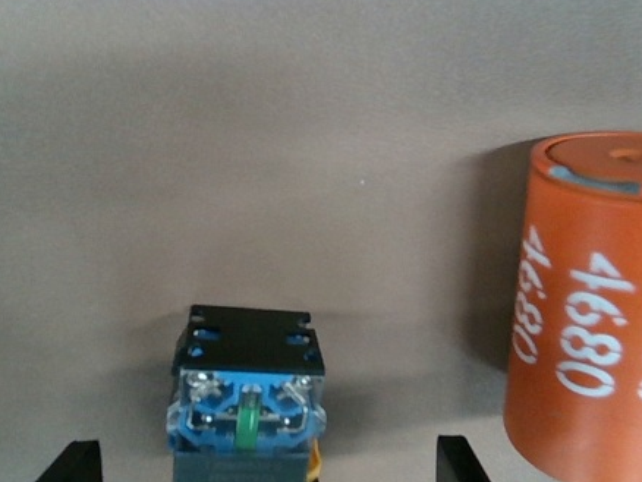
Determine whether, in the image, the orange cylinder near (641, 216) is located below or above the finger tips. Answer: Above.
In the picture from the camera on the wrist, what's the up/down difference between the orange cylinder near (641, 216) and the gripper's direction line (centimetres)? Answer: Up 7.1 centimetres.
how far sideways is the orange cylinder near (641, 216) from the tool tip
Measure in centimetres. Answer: Right 7.5 centimetres.
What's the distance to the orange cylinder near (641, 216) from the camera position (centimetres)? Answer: 11.0 centimetres.
